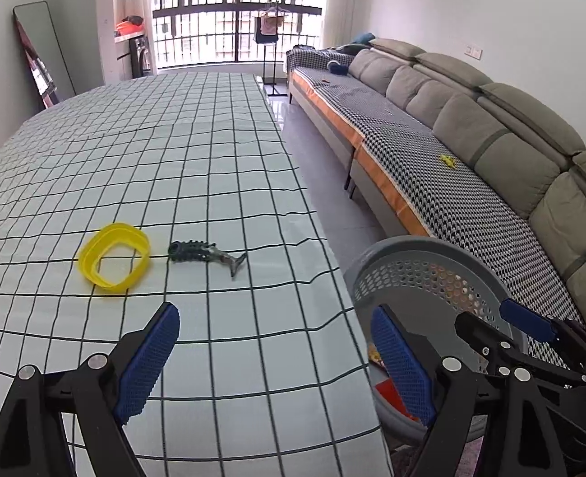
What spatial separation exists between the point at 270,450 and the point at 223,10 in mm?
4034

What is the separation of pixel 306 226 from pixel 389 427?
0.218 m

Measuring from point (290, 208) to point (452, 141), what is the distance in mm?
1356

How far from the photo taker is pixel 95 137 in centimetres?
42.8

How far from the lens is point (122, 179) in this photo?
1.098 ft

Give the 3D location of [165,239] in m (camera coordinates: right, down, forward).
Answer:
(-0.133, 0.001, 0.267)

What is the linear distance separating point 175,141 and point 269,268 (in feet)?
1.018

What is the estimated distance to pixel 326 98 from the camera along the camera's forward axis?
1.627m

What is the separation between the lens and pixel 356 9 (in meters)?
2.659

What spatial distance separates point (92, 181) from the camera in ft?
1.075

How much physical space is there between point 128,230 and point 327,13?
388.8 centimetres

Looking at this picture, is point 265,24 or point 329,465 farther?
point 265,24

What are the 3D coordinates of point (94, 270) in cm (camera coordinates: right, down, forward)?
(-19.5, 3.3, 22.2)

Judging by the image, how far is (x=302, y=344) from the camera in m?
0.205

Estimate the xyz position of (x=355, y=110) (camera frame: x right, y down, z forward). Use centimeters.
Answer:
(36.6, -72.1, 143.3)

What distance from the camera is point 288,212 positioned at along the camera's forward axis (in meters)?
0.314

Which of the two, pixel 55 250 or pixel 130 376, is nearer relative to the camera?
pixel 130 376

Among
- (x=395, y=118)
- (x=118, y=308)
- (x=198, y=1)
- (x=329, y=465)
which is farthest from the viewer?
(x=198, y=1)

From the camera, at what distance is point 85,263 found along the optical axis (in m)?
0.215

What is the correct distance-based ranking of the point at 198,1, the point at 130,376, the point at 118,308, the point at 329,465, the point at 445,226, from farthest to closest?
the point at 198,1
the point at 445,226
the point at 118,308
the point at 329,465
the point at 130,376

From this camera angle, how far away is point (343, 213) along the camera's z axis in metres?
1.514

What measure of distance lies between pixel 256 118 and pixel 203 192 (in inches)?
10.21

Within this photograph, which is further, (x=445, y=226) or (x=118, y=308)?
(x=445, y=226)
